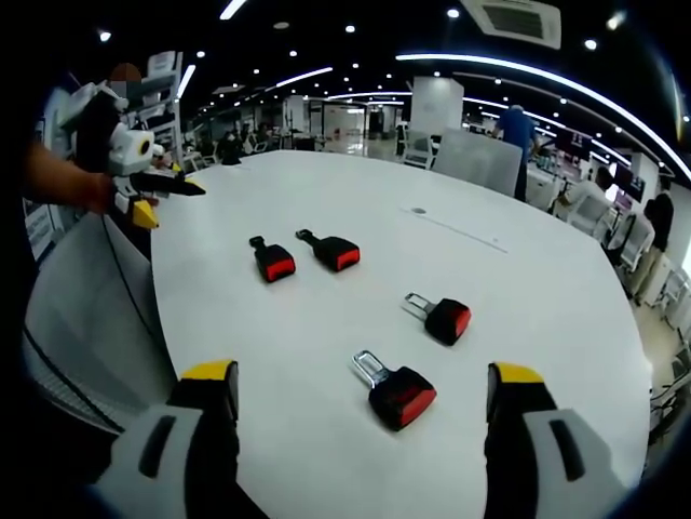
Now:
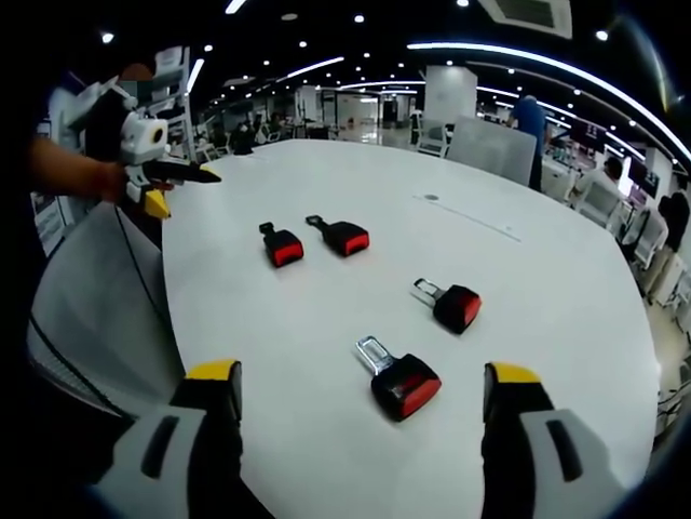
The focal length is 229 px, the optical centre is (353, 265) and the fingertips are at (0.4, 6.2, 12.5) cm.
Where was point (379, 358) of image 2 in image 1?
[375, 371]
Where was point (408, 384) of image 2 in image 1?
[405, 395]
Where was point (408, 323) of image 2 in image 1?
[401, 337]
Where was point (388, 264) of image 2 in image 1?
[378, 278]
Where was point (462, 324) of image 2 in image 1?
[453, 336]
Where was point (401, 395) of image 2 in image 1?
[398, 406]
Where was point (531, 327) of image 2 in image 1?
[520, 335]
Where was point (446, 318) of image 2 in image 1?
[437, 331]
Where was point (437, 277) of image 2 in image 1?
[427, 289]
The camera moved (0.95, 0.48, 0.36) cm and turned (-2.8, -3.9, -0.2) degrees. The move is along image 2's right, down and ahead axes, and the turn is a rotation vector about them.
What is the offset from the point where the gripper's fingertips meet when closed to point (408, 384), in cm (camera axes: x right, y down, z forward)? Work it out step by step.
Match in image 1: (405, 395)
Lens distortion: significant, but it mostly cancels in the depth
With the camera's turn undone = (405, 395) rotated by (2.8, 3.9, 0.2) degrees = (420, 383)
Parallax in x = 420 - 408 = 12 px
Pixels from centre = 420 - 353 = 67 px
Depth = (focal length × move right - pixels from centre × move ahead) / parallax = (229 × 0.95 - 67 × 0.36) / 12 = (217.55 - 24.12) / 12 = 193.43 / 12 = 16.1 cm
Right of the camera ≈ 4.4 cm
Down from the camera ≈ 9.4 cm
Offset = (right, down, depth) - fingertips = (4.4, 9.4, 16.1) - (0.4, 6.2, 12.5) = (4.0, 3.2, 3.6) cm
Between the fingers? no
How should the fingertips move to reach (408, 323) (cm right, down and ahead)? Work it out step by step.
Match in image 1: (401, 337)
Lens distortion: small
With the camera's turn undone = (401, 337) rotated by (2.8, 3.9, 0.2) degrees = (416, 326)
Parallax in x = 416 - 408 = 8 px, too small to triangulate
Estimated depth ≈ 24.6 cm
Right of the camera ≈ 6.2 cm
Down from the camera ≈ 6.6 cm
Offset = (right, down, depth) - fingertips = (6.2, 6.6, 24.6) - (0.4, 6.2, 12.5) = (5.8, 0.4, 12.1) cm
Between the fingers? no
